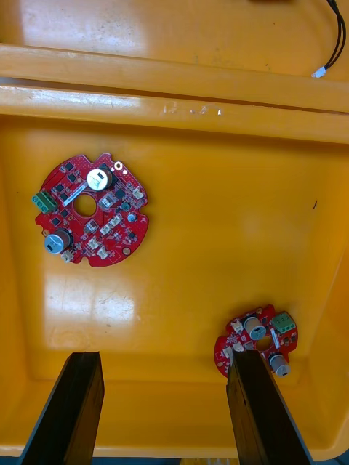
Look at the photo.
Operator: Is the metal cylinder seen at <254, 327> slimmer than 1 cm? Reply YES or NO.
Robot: NO
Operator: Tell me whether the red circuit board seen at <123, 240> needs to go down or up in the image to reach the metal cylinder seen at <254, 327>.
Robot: down
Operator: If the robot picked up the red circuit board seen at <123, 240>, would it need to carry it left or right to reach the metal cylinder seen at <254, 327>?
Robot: right
